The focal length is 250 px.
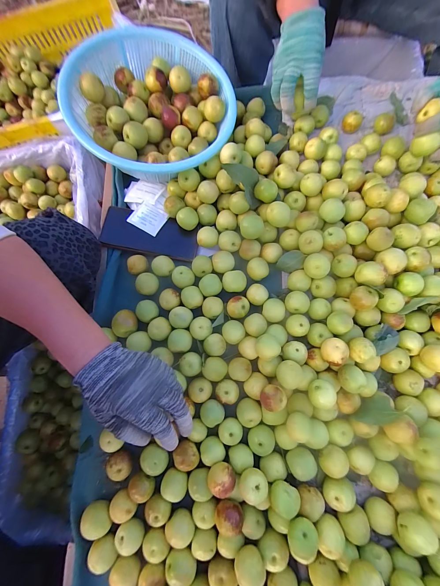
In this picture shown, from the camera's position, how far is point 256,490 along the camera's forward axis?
300mm

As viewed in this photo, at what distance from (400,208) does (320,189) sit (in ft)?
0.413

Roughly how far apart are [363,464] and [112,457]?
1.093ft

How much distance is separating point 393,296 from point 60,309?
436mm

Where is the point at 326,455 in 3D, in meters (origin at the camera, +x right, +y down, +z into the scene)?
(0.140, 0.214, 0.329)

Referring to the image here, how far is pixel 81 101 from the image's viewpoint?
401 millimetres

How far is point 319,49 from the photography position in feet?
1.233

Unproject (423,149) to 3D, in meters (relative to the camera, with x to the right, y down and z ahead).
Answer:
(0.320, -0.225, 0.392)

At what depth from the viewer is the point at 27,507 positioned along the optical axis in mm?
493

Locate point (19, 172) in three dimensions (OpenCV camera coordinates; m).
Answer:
(-0.511, -0.307, 0.637)

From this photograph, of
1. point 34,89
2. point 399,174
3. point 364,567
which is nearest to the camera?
point 364,567

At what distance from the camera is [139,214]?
43.2 cm

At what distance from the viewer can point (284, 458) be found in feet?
1.126

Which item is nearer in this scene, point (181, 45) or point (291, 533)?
point (291, 533)

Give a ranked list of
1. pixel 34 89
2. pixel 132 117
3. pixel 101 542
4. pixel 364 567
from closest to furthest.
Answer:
pixel 364 567
pixel 101 542
pixel 132 117
pixel 34 89

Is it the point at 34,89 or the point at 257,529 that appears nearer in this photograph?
the point at 257,529

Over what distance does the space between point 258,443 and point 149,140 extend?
0.511 meters

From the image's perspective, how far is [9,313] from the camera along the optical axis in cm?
29.5

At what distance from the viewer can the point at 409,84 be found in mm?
506

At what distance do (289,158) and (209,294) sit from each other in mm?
281

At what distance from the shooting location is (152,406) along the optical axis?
10.28 inches

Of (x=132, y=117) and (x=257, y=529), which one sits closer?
(x=257, y=529)

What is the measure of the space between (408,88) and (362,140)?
175 mm
